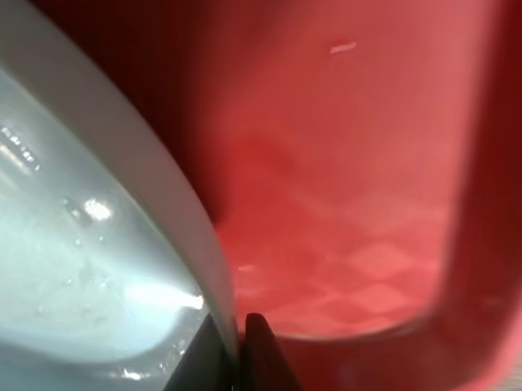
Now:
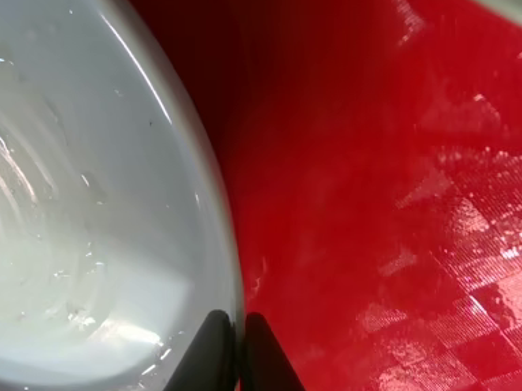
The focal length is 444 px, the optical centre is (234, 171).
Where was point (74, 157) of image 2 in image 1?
moved
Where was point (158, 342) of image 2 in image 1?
out of view
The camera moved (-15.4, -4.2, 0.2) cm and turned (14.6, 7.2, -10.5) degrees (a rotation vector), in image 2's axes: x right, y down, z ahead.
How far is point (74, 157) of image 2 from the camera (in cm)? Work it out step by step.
Match in image 1: it moved, so can't triangulate
Estimated depth ≈ 10.0 cm
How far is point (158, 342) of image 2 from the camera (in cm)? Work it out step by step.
Match in image 1: out of view, so can't triangulate
Estimated depth ≈ 12.2 cm
